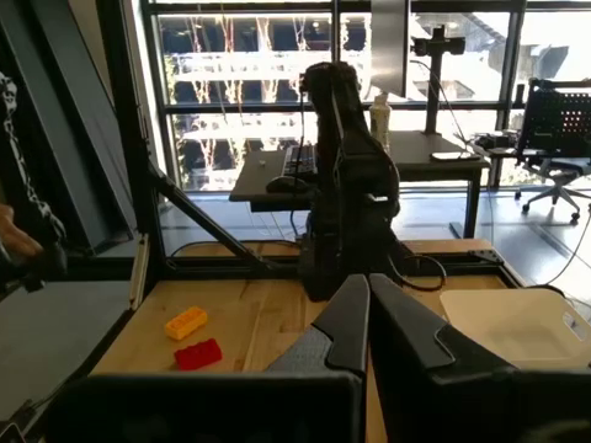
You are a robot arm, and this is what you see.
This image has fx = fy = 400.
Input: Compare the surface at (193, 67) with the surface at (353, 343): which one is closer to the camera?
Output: The surface at (353, 343) is nearer the lens.
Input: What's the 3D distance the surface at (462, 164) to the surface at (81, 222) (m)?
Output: Around 2.42 m.
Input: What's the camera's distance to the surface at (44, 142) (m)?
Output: It's about 2.45 m away.
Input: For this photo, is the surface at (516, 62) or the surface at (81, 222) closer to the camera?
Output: The surface at (81, 222), by the look of it.
